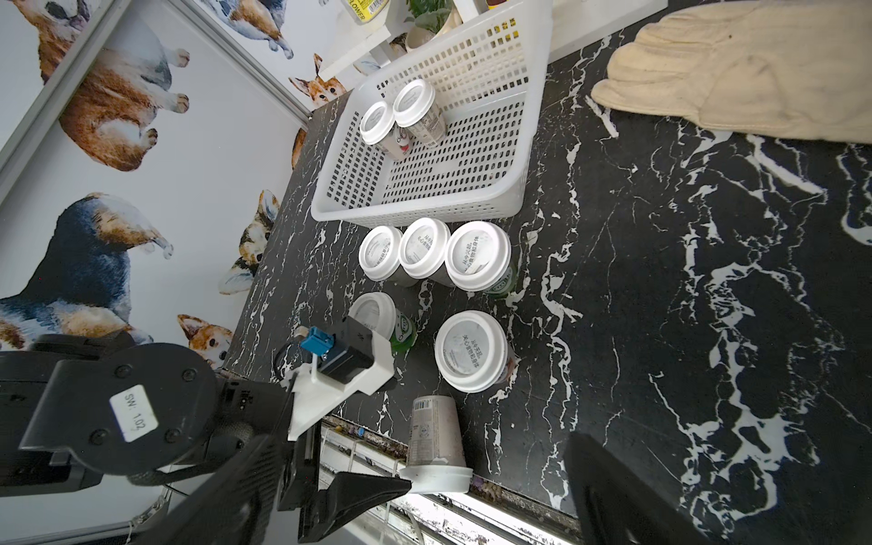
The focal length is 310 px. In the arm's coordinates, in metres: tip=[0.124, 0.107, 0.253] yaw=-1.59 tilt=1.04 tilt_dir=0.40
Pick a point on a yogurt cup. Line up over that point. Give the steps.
Yogurt cup: at (477, 360)
Where the gripper would land: (578, 439)
Error right in the image ≈ -0.061 m
Error up in the image ≈ 0.060 m
Image right, in the arm's axes = (cos(yaw), sin(yaw)) = (cos(-1.59), sin(-1.59)) = (-0.019, -1.000)
Image up, in the arm's axes = (-sin(yaw), cos(yaw)) = (1.000, -0.019)
Move = error right × image right + error up × image up = -0.061 × (-0.019, -1.000) + 0.060 × (1.000, -0.019) = (0.061, 0.060) m
New position = tip + move = (0.124, 0.107) + (0.061, 0.060) = (0.185, 0.167) m
Length of the move = √(0.061² + 0.060²) = 0.086 m
Lined up already (within 0.02 m)? 0.086 ≥ 0.02, so no
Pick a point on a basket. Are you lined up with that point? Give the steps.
Basket: at (461, 180)
Where the gripper would land: (578, 439)
Error right in the image ≈ -0.098 m
Error up in the image ≈ 0.323 m
Image right, in the arm's axes = (cos(yaw), sin(yaw)) = (cos(-1.59), sin(-1.59)) = (-0.019, -1.000)
Image up, in the arm's axes = (-sin(yaw), cos(yaw)) = (1.000, -0.019)
Move = error right × image right + error up × image up = -0.098 × (-0.019, -1.000) + 0.323 × (1.000, -0.019) = (0.325, 0.092) m
New position = tip + move = (0.124, 0.107) + (0.325, 0.092) = (0.449, 0.199) m
Length of the move = √(0.325² + 0.092²) = 0.338 m
Lined up (within 0.02 m)? 0.338 ≥ 0.02, so no
